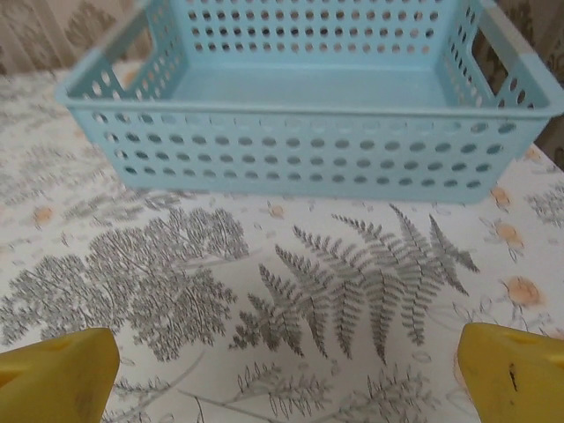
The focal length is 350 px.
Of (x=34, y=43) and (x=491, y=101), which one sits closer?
(x=491, y=101)

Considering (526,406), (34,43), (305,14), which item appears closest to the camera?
(526,406)

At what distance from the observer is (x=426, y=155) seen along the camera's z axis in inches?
8.19

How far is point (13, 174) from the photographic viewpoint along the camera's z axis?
283mm

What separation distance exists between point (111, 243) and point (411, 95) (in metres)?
0.292

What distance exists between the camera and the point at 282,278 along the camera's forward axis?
214mm

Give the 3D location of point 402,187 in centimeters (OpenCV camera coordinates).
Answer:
(8.0, -1.6, 23.4)

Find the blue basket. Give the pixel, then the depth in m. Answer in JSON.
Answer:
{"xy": [308, 150], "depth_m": 0.215}

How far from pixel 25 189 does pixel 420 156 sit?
29.7 cm

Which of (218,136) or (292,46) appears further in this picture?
(292,46)

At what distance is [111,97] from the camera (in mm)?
248

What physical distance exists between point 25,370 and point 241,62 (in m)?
0.359

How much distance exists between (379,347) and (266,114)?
5.63 inches

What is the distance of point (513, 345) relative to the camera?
0.248ft

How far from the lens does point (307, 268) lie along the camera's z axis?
0.715 ft

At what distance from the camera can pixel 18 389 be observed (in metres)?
0.063

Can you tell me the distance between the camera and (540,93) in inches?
7.44

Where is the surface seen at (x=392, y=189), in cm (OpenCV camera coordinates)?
(7.4, -1.5, 23.7)
